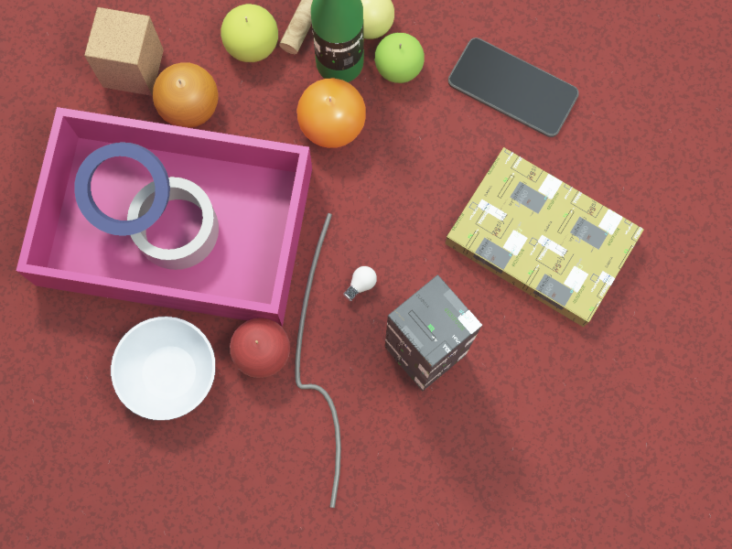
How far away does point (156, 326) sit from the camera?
49.83 inches

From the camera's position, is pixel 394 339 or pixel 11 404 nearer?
pixel 394 339

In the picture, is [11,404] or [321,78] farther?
[321,78]

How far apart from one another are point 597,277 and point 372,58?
393 millimetres

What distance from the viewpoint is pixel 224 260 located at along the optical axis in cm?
131.2

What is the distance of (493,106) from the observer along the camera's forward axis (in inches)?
53.28

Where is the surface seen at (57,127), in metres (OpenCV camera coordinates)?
(-0.360, -0.171, 1.275)

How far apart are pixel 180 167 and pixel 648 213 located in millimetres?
573

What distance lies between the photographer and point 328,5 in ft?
3.937

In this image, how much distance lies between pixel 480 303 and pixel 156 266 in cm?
39.1

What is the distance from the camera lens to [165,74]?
1300 mm

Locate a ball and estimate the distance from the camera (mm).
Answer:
(377,17), 1330 mm

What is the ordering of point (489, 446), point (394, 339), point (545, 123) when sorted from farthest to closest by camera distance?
1. point (545, 123)
2. point (489, 446)
3. point (394, 339)

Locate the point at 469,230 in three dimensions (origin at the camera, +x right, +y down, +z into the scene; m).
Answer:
(0.122, -0.052, 1.290)

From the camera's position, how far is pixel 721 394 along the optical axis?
127.7 cm

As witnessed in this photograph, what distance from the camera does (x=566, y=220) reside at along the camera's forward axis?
1.293 metres

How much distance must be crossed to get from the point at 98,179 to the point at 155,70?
0.501 feet

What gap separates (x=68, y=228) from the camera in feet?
4.334
